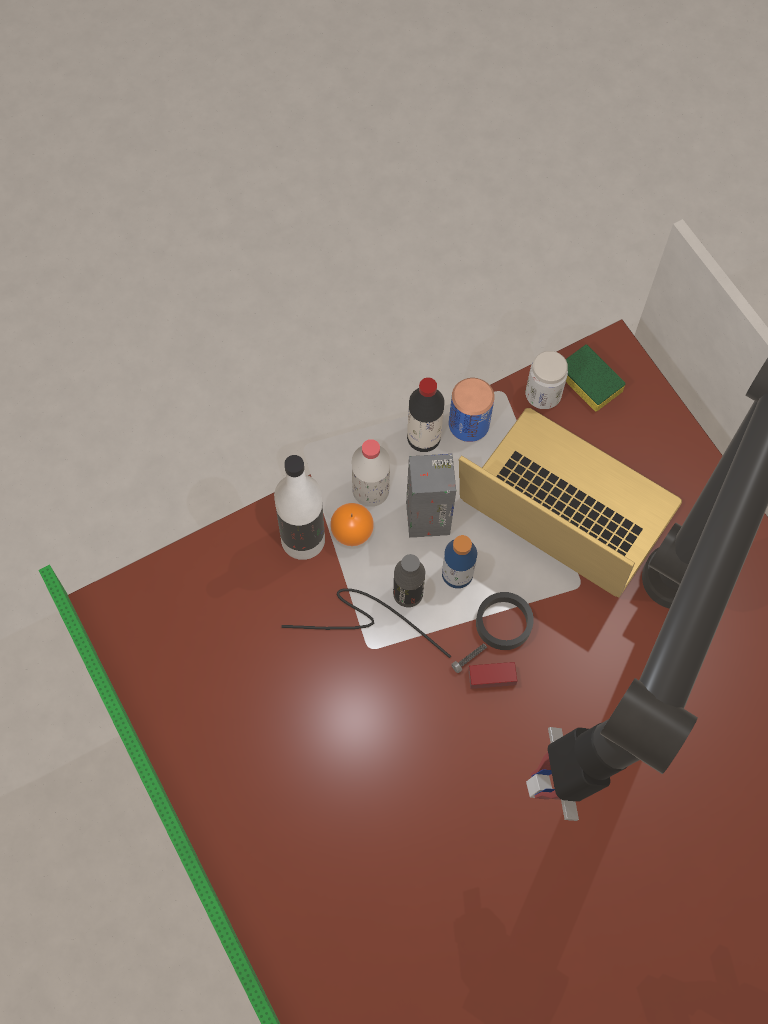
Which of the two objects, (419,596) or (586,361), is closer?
(419,596)

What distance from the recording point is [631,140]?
12.452 feet

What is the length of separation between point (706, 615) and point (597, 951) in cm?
64.1

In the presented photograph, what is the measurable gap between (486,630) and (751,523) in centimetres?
59.3

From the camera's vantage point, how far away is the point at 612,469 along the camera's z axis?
2347 millimetres

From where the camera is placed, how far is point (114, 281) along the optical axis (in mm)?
3587

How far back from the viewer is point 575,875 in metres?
2.08

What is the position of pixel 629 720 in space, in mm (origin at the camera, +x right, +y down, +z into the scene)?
(304, 258, 1646)

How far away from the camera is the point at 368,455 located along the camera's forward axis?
218.1 centimetres

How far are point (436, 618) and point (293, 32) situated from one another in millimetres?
2364

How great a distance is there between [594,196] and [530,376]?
155.0 centimetres

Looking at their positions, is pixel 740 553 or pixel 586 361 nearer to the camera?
pixel 740 553

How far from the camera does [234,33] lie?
3.94 metres

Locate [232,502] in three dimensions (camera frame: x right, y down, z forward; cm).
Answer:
(-38.0, -2.4, 332.8)

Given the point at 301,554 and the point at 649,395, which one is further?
the point at 649,395

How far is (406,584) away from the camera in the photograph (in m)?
2.16

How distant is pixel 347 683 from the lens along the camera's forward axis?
2198 mm
